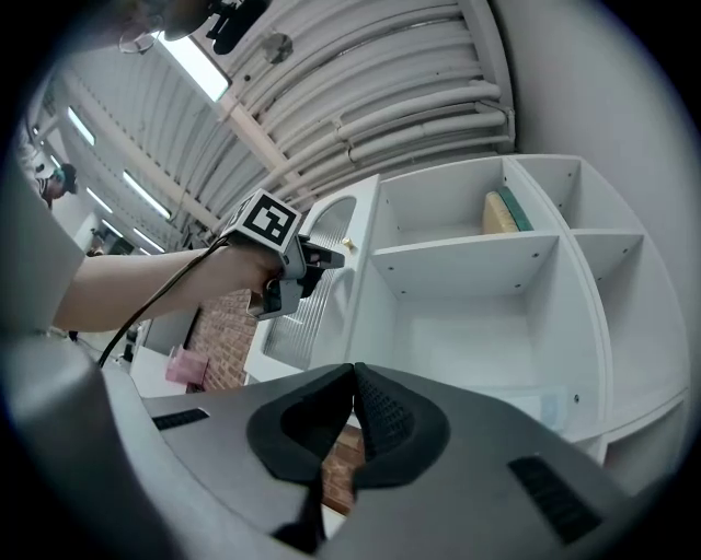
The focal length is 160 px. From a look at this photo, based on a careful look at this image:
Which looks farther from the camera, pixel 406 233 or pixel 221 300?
pixel 221 300

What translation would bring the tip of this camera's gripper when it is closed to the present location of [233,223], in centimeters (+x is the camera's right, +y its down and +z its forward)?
(-14.4, -12.2, 7.0)

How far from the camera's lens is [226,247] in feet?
0.601

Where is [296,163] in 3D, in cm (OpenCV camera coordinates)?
(-45.7, -92.5, 113.0)

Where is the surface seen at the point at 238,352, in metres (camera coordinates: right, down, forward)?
(-0.839, 0.542, 1.002)

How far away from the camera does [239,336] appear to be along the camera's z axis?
1094 mm

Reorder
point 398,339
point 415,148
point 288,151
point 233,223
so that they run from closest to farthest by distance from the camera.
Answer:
point 233,223 < point 398,339 < point 415,148 < point 288,151

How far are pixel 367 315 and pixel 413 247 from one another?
0.175 meters

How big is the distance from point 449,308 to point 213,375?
5.754 feet

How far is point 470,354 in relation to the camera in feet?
1.201

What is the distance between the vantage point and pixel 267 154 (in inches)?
50.40

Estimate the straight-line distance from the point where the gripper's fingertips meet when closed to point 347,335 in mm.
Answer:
184

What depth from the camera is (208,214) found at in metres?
2.416

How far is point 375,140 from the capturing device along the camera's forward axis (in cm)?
90.5

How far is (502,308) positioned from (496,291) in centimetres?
5.5

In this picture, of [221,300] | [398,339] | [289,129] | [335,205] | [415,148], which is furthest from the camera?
[221,300]

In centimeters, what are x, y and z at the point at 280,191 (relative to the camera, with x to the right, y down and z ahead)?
(-69.8, -83.8, 141.4)

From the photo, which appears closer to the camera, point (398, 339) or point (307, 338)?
point (307, 338)

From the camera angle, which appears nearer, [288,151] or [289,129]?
[289,129]

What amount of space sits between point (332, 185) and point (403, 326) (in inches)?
49.88

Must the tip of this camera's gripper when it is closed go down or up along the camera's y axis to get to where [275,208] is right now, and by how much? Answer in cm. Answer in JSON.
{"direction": "up", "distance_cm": 14.7}

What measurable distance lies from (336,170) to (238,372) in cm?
165.0

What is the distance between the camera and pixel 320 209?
62.6 centimetres

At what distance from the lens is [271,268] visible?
0.219m

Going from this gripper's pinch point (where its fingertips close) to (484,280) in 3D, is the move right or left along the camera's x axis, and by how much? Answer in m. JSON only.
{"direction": "right", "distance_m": 0.340}

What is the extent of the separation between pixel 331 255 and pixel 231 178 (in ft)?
8.423

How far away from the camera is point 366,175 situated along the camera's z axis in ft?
3.840
